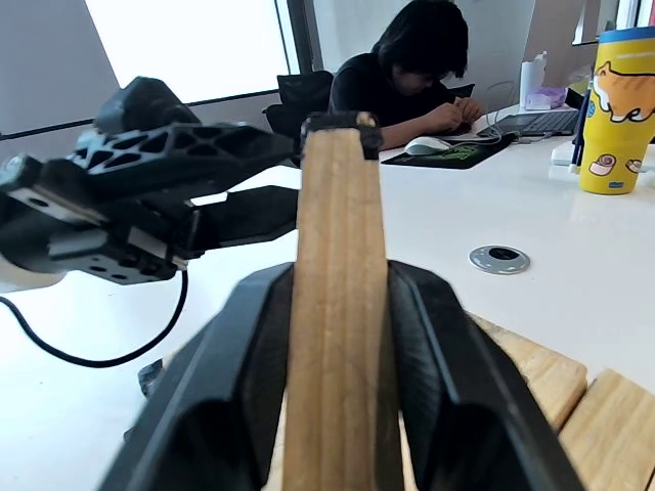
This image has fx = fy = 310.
- Tell me: the white table at column 83, row 429 or the yellow cup at column 614, row 98, which is nearer the camera? Reply in plain English.
- It's the white table.
- I'd like the distance from the camera to the wooden stick at column 338, row 338. (Unit: meters) Reply in plain English.
- Roughly 0.082 metres from the viewpoint.
- How far is it from the wooden stick at column 338, row 338 over to the white table at column 83, row 429 in meters? Reply in plain English.
- 0.247 metres or so.
- From where the camera is, is the point at column 618, row 320 the more distant one compared to the point at column 405, row 81? True or false?
- False
- Farther one, the point at column 577, row 237 or the point at column 432, row 160? Reply in plain English.
- Farther: the point at column 432, row 160
- From where this photo was taken, how far away is the point at column 506, row 288 in meters? Reply in plain English.
- Close to 0.294 metres.
- How do the point at column 596, row 455 and the point at column 340, row 372 compare, which is closer to the camera? Reply in plain English.
- Should be the point at column 340, row 372.
- Based on this photo, what's the distance between the point at column 618, row 320 and the point at column 577, row 237 in meters? Reply in plain English.
- Just about 0.150 metres.
